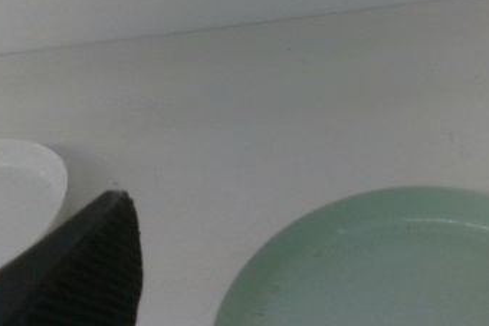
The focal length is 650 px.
<question>Where in the image do you see a green bowl, and how far from the camera (in mm)?</question>
<answer>x=401, y=254, 340 millimeters</answer>
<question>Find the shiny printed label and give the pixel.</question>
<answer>no shiny printed label in this image</answer>
